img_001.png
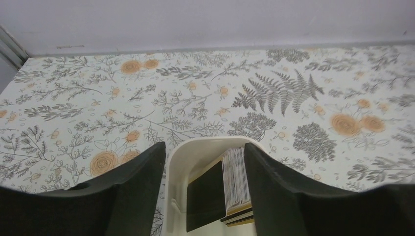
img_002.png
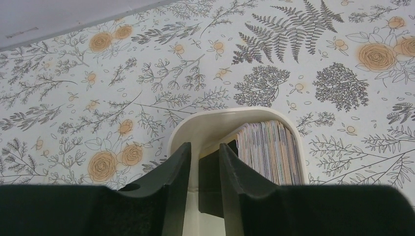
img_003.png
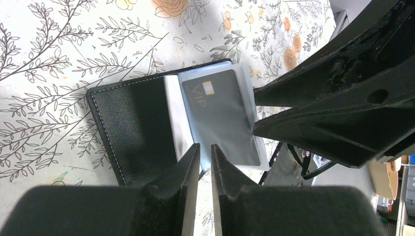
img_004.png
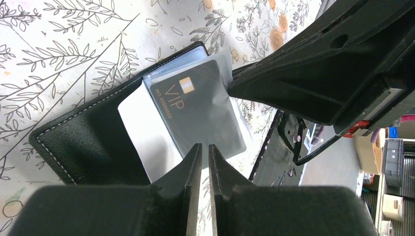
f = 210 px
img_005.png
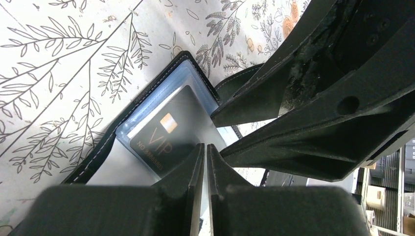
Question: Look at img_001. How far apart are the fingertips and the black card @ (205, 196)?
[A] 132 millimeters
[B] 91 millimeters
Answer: [B]

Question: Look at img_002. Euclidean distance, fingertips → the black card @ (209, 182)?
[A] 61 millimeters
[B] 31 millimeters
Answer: [A]

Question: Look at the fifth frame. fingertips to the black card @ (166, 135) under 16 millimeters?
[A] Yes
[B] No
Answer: [B]

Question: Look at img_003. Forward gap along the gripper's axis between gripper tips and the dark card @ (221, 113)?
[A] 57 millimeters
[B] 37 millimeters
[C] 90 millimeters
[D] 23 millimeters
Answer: [B]

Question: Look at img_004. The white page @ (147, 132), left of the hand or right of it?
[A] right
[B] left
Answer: [B]

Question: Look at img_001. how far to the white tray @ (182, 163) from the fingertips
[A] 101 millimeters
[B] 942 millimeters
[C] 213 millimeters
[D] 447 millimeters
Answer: [A]

